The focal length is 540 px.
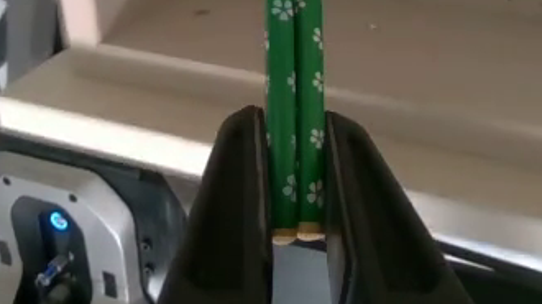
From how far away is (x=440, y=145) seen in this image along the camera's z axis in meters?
0.214

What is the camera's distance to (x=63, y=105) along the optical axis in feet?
0.753

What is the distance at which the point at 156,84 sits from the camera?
0.246 m

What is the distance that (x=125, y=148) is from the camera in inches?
8.72

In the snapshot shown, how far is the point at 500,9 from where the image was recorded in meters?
0.317

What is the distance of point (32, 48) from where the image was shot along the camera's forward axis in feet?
1.968

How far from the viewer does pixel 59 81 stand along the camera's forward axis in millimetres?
247

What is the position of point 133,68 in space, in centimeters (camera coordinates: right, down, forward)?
(-6.4, -3.9, 24.9)

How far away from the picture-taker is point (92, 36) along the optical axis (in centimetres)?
25.5

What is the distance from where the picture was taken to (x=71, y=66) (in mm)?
257
